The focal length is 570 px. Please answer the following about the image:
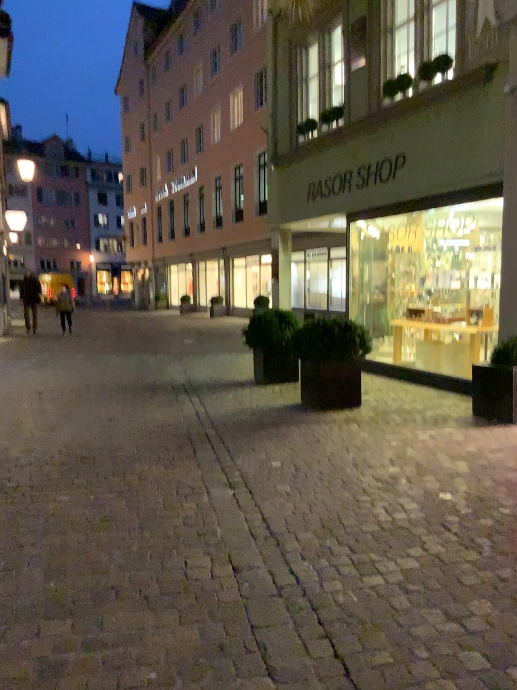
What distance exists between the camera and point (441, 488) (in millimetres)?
3590

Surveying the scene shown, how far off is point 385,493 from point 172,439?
1.95 meters

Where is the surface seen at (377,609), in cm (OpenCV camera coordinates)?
(48, 109, 229)

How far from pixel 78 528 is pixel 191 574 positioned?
782 millimetres

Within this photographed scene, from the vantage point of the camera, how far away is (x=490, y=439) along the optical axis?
4.66 meters

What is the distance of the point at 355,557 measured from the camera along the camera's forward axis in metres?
2.71

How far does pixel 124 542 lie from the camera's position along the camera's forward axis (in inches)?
112

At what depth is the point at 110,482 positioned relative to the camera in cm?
371

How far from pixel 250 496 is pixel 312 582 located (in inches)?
42.2

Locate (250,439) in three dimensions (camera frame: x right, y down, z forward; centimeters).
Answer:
(-6, 85, 478)

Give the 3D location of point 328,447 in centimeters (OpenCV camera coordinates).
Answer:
(56, 87, 453)

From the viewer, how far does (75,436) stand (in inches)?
189

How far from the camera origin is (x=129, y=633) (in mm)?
2111

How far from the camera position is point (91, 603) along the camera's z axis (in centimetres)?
230

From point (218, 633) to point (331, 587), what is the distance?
0.57 m

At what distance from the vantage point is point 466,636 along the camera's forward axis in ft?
6.91

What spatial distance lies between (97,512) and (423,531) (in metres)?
1.78
